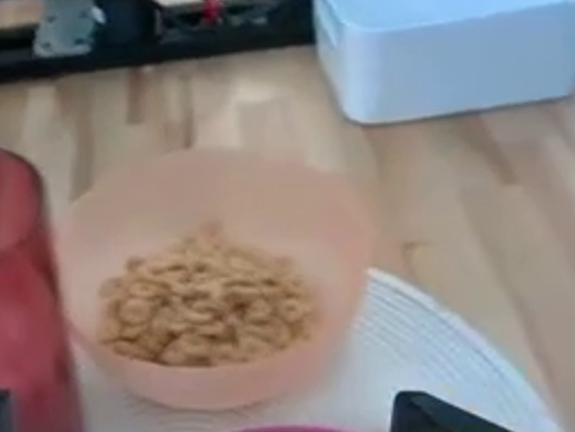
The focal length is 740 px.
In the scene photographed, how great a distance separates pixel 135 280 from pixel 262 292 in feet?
0.239

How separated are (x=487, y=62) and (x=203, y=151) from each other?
0.237 m

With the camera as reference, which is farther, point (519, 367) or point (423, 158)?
point (423, 158)

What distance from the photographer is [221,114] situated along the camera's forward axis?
609mm

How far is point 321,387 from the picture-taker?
1.314 ft

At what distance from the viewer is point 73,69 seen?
662mm

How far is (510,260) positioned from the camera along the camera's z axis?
1.576ft

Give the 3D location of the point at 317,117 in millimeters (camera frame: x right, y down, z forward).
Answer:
(20, -76, 606)

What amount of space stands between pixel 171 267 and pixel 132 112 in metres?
0.242

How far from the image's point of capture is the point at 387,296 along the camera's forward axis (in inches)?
17.85

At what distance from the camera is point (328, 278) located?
0.436 meters

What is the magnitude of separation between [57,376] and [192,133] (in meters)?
0.305

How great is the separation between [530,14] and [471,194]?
0.442ft

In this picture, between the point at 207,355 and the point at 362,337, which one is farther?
the point at 362,337

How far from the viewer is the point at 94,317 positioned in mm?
403

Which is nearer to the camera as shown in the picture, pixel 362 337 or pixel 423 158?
pixel 362 337

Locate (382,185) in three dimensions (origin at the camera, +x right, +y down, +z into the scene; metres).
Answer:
(0.063, -0.020, 0.539)

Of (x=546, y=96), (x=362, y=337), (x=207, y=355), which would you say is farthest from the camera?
(x=546, y=96)

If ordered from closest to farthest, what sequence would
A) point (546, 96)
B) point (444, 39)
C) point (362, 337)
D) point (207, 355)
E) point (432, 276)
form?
point (207, 355), point (362, 337), point (432, 276), point (444, 39), point (546, 96)

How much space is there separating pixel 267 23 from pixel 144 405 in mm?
401

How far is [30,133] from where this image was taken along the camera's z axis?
1.947 ft

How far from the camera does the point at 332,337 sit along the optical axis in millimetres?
356

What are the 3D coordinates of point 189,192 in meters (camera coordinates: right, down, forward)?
(-0.062, -0.015, 0.464)
